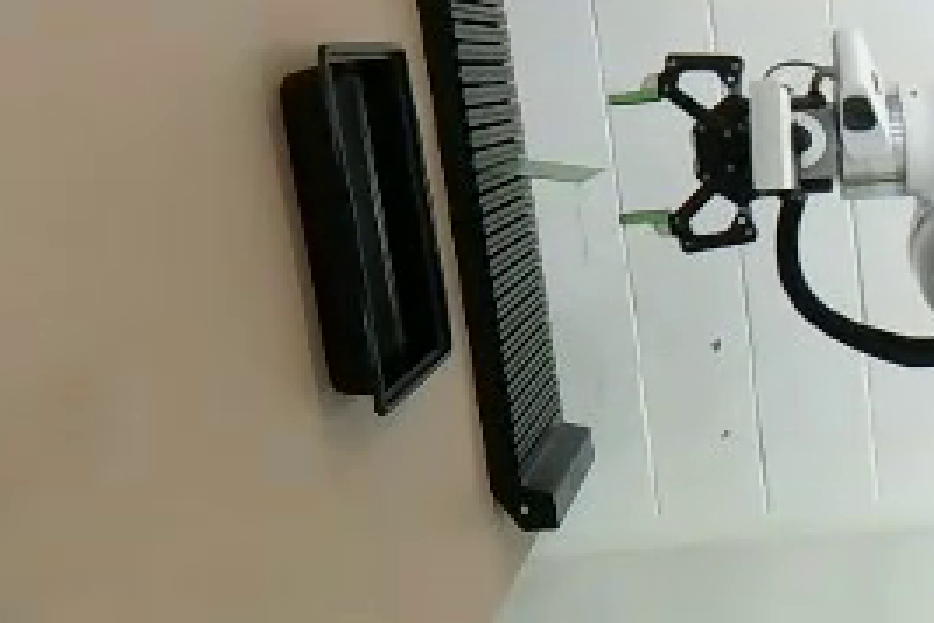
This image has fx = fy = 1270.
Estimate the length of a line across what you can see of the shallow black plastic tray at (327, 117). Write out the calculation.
Real size ~ 19.7 cm
Opposite edges: (339, 48), (398, 403)
Size in pixels = sqrt((398 - 339)**2 + (403 - 48)**2) = 360 px
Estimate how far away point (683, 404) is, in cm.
211.3
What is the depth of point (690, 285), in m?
2.06
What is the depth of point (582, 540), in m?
2.20
